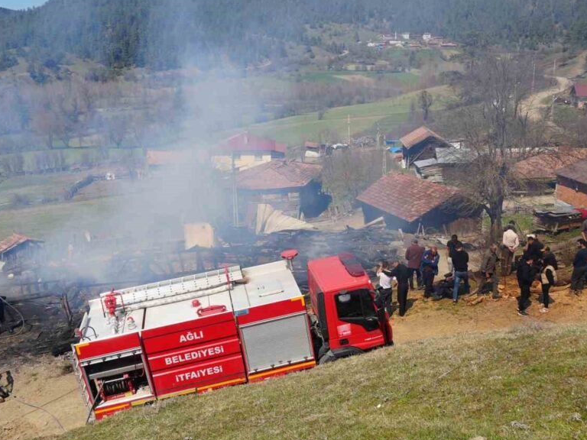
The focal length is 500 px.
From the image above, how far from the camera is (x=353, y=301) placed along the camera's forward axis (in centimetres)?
996

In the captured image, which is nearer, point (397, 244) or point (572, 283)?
point (572, 283)

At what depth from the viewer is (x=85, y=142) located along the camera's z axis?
57.7 m

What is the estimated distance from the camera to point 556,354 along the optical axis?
7.36 metres

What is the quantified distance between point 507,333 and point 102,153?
180ft

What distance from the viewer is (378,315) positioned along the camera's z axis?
10371 millimetres

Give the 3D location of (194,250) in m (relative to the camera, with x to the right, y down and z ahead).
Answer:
(-3.90, 1.18, 19.89)

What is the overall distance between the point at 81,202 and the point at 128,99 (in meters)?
11.0

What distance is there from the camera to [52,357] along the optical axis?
13.6m

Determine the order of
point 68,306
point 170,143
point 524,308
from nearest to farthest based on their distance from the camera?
point 524,308 → point 68,306 → point 170,143

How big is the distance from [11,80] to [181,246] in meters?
28.2

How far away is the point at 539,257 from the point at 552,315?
4.27 ft

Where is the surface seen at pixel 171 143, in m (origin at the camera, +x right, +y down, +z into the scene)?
(-12.02, -7.51, 49.51)

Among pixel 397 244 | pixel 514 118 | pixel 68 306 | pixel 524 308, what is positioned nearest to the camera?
pixel 524 308

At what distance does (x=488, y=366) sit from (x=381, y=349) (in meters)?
2.75

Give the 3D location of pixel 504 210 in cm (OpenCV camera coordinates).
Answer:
(1238, -57, 2967)

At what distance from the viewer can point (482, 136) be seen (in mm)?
29537

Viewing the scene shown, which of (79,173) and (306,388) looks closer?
(306,388)

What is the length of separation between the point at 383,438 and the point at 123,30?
38509mm

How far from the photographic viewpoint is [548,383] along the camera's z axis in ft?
21.2

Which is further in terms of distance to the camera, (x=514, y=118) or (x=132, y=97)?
(x=132, y=97)

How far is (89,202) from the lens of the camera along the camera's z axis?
4857 cm

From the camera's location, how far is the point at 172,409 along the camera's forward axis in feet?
29.8
